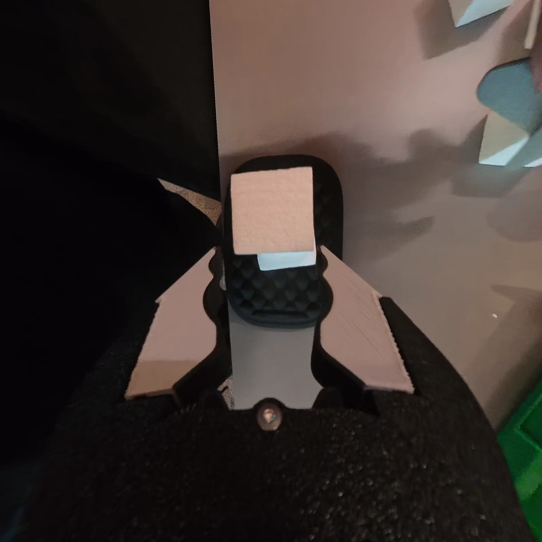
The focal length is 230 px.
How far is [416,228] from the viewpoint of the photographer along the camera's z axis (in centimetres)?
23.6

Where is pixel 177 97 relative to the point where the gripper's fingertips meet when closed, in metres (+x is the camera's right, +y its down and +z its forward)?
(-0.090, -0.155, 0.069)

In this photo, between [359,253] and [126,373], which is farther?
[359,253]

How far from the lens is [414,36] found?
0.223 meters

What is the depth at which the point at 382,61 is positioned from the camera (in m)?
0.229

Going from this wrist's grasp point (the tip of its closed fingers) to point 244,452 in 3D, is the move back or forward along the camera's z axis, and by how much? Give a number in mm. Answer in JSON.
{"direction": "back", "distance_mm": 107}

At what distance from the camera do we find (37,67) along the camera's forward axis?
130 mm

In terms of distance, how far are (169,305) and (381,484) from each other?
0.080m

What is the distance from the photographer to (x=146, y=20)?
18.8 centimetres

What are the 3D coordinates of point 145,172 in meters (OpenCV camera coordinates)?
(-0.110, -0.086, 0.199)

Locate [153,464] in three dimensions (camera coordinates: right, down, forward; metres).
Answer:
(-0.023, 0.038, 0.044)

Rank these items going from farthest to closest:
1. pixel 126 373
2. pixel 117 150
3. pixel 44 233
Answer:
1. pixel 117 150
2. pixel 44 233
3. pixel 126 373

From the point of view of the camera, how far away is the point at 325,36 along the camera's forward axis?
0.234m

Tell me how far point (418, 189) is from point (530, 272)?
5.30 inches

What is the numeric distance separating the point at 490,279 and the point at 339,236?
6.18 inches

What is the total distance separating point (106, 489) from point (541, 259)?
13.73 inches

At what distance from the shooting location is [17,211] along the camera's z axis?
0.128 m

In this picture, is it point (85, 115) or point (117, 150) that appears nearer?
point (85, 115)

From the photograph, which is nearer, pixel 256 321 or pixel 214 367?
pixel 214 367

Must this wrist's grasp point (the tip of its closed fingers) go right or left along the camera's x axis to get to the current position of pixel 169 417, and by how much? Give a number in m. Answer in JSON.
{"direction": "left", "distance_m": 0.022}

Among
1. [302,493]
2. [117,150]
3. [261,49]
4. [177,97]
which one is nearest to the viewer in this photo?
[302,493]

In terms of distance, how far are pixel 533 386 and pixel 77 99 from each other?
462 mm

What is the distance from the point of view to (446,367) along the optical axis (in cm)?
6.7

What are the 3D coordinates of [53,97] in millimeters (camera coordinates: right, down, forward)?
(-131, -105, 137)

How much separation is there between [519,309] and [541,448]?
11.8cm

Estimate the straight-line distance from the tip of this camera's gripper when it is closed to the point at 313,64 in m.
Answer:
0.224

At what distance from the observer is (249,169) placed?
239 mm
